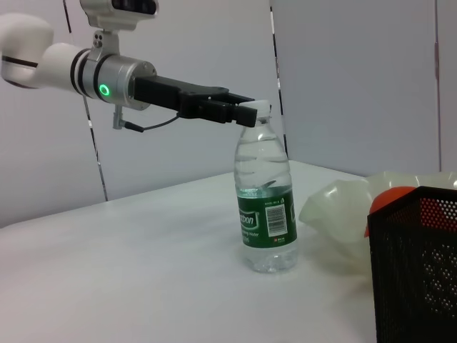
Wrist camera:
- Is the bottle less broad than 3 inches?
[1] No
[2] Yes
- 2
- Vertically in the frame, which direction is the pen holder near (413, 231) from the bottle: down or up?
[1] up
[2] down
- 2
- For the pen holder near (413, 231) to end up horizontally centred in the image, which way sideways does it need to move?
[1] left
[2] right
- 1
